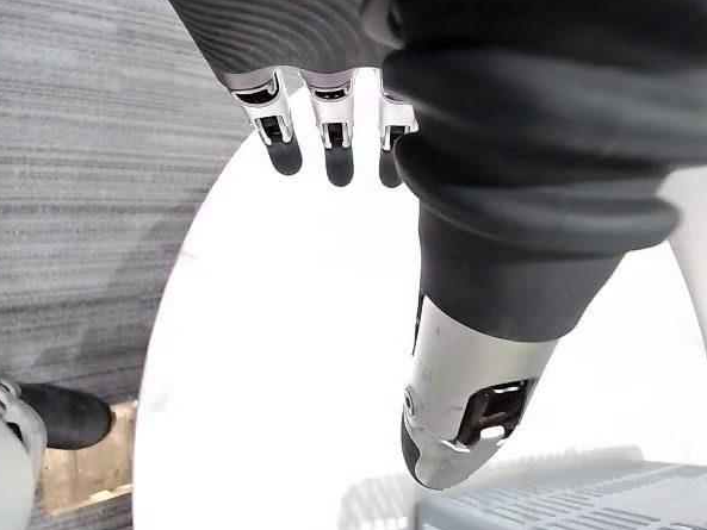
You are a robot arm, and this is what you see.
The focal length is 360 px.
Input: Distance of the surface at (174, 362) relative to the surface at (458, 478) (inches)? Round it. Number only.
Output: 7
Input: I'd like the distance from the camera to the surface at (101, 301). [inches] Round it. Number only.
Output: 22
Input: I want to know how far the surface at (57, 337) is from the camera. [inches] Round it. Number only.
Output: 21
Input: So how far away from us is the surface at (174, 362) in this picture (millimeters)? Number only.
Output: 227
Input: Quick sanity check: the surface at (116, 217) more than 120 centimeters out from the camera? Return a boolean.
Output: false
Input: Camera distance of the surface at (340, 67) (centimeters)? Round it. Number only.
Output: 9
